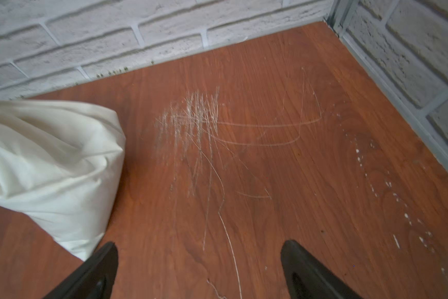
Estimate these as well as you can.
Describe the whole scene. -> A reddish-brown wood-look surface has pale scratch-like lines and thin strands across it, with small light specks towards the right. A piece of white or cream fabric sits at the left, and brick-patterned walls meet at the back corner. Two dark gripper fingers reach in from the bottom edge.
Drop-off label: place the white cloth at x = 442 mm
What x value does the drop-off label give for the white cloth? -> 442 mm
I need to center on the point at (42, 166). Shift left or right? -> Left
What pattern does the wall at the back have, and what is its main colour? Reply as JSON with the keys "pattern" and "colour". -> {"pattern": "brick", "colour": "white"}
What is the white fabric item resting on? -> It is resting on the reddish-brown wood-look surface.
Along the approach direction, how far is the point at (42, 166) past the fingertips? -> 9.4 centimeters
